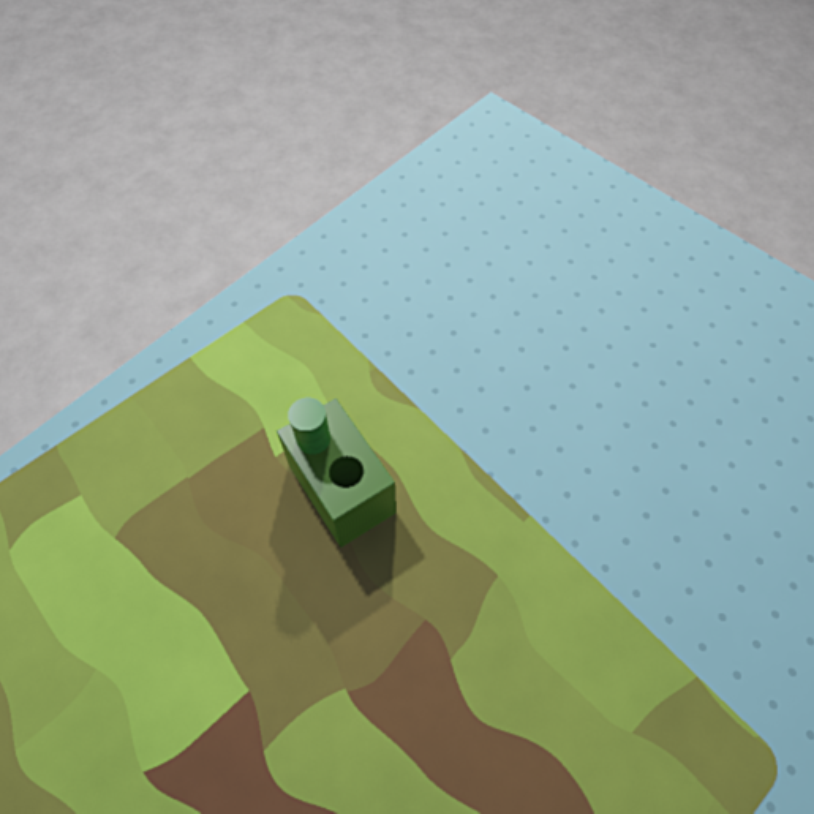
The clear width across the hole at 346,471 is 21 mm.
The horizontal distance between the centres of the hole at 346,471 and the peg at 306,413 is 30 mm.
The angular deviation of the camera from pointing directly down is 29°.
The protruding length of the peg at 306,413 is 32 mm.
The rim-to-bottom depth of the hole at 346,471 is 39 mm.
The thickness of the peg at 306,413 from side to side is 21 mm.
